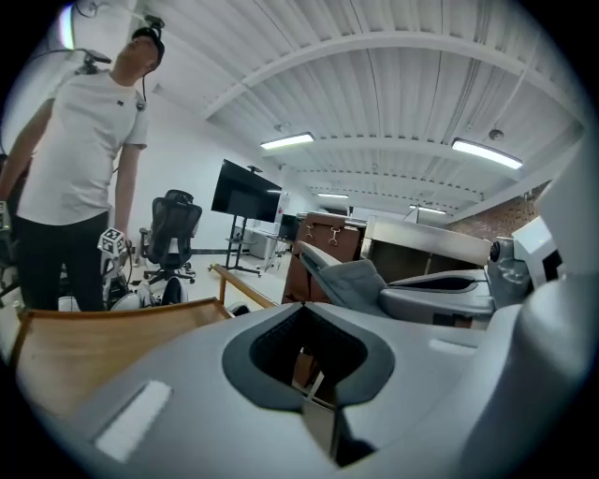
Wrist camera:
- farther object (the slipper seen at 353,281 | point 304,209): point 304,209
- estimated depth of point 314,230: 22in
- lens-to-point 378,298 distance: 5in
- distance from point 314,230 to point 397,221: 12in
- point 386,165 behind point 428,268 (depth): 85in
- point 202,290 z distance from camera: 58in
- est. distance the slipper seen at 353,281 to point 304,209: 220in
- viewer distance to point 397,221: 15in
